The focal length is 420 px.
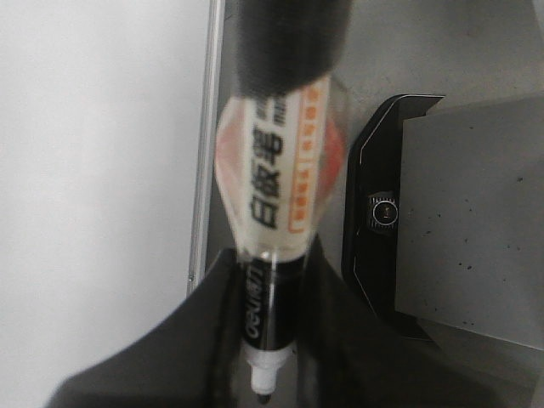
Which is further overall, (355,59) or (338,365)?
(355,59)

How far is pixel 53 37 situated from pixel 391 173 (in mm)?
726

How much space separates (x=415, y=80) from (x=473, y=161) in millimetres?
502

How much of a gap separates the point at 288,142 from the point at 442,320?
65.0 centimetres

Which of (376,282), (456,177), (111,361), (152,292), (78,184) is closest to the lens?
(111,361)

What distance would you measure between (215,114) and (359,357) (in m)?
0.330

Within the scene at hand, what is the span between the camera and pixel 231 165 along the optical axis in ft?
0.302

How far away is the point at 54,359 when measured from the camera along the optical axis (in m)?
0.271

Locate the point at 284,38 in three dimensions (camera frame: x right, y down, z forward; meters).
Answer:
(0.002, -0.024, 0.070)

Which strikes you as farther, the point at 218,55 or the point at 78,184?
the point at 218,55

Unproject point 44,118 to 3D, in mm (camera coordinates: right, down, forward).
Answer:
(-143, -42, 264)

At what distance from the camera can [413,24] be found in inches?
41.62

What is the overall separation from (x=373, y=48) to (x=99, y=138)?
90.5cm

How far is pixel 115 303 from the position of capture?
1.005ft

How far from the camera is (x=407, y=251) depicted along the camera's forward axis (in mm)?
768

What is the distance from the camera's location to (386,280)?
2.806ft

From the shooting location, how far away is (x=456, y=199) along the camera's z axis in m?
0.631

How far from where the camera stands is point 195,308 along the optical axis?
0.087m

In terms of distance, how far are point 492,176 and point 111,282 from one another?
1.594 ft

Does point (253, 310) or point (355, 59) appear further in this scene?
point (355, 59)

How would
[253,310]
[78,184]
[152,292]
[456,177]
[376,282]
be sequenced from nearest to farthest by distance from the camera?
[253,310] → [78,184] → [152,292] → [456,177] → [376,282]

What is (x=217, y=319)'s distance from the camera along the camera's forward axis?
0.082 metres

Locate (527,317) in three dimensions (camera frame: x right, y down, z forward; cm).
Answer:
(28.8, 15.0, 47.6)
